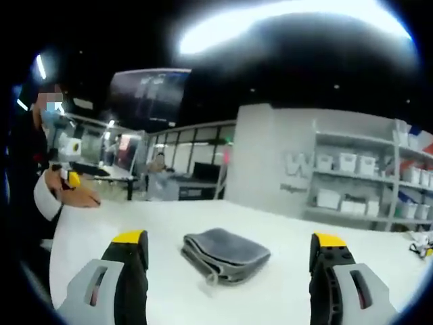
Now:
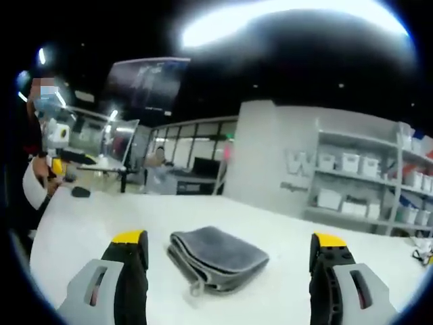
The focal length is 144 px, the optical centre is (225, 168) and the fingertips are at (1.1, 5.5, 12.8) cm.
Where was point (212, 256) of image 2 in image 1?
[222, 252]
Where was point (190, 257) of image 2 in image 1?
[203, 254]
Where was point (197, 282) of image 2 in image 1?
[211, 275]
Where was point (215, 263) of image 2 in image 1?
[225, 258]
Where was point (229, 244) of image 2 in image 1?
[235, 241]
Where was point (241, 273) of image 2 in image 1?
[248, 265]
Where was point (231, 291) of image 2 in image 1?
[239, 281]
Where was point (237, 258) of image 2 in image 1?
[243, 252]
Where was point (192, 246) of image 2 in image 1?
[204, 245]
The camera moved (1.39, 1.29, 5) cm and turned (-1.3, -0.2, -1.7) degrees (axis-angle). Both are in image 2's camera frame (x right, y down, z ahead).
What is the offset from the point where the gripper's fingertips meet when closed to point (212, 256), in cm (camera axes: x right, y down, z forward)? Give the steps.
Same point in image 1: (222, 252)
Lens distortion: too large to triangulate
Estimated depth: about 23.9 cm
Right of the camera: about -2.7 cm
Down from the camera: about 16.9 cm
Offset = (right, down, depth) - fingertips = (-2.7, 16.9, 23.9) - (1.1, 5.5, 12.8) = (-3.8, 11.4, 11.1) cm
Between the fingers? no
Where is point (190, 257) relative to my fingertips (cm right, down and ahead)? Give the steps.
Same point in image 1: (203, 254)
Lens distortion: too large to triangulate
Estimated depth: about 23.6 cm
Right of the camera: about -6.9 cm
Down from the camera: about 17.4 cm
Offset = (right, down, depth) - fingertips = (-6.9, 17.4, 23.6) - (1.1, 5.5, 12.8) = (-8.0, 11.9, 10.8) cm
Between the fingers? no
